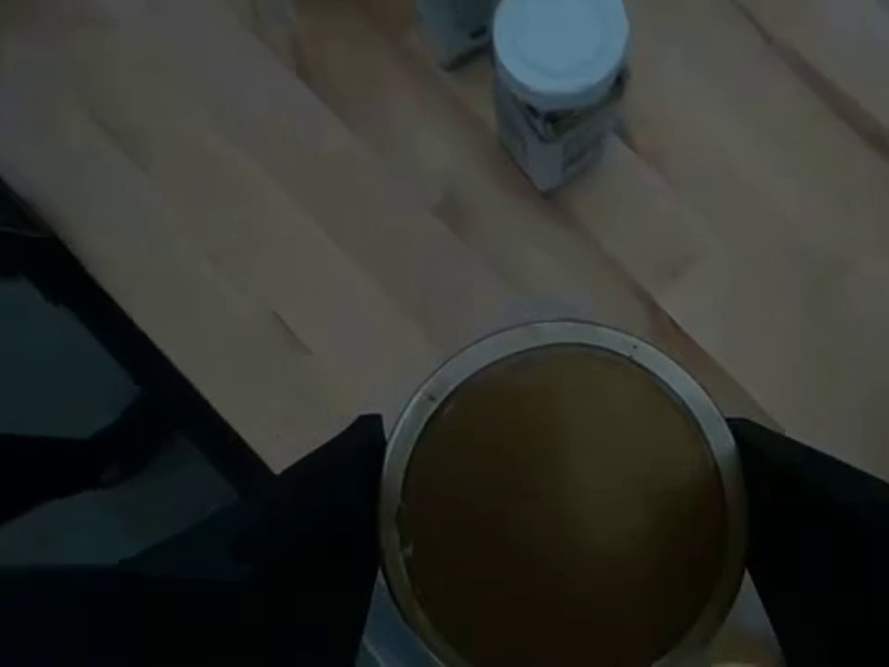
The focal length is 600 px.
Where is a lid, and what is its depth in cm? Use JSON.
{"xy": [560, 37], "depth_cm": 19.7}
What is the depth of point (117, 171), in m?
0.314
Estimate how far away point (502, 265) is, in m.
0.302
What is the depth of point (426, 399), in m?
0.094
